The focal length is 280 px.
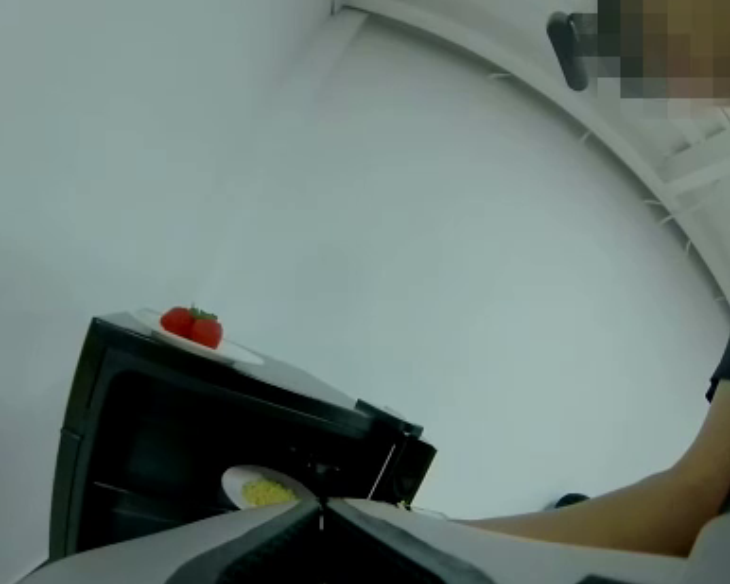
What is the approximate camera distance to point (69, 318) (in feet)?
1.452

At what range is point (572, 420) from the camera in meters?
1.124

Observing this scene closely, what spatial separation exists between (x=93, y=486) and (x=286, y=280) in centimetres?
83.7

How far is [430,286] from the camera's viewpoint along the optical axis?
3.506 feet

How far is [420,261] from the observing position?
3.530 ft

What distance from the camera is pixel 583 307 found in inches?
47.93

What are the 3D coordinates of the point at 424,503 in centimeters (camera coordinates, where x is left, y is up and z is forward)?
(-26.7, -81.8, 93.3)

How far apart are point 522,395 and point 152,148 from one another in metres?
1.492

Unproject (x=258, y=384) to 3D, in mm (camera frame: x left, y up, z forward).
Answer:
(106, -90, 259)

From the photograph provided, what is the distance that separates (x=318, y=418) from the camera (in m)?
0.299

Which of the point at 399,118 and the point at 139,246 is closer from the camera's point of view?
the point at 139,246

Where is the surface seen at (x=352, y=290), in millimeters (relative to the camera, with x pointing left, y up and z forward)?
(42, 8, 1009)

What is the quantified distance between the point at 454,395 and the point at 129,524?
1.069 metres

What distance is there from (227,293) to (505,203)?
1.163m

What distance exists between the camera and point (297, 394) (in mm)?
284

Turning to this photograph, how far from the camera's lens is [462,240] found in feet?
3.692

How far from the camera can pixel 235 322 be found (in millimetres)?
907

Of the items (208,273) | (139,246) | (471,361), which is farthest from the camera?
(471,361)

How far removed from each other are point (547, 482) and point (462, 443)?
559 millimetres

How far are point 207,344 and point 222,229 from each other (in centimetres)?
83.5

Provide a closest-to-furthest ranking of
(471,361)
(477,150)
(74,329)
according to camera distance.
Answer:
(74,329) < (471,361) < (477,150)

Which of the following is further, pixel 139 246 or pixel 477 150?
pixel 477 150
